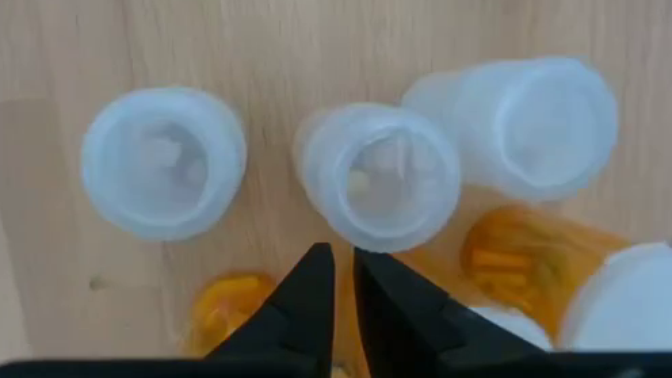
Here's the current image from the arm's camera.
Question: Give your best guess for how wide the white cap at 163,159 is. (Unit: centimetres)
Answer: ~3.2 centimeters

Question: The white cap at 163,159 is how far from the camera in centimetres?
Answer: ~9.0 centimeters

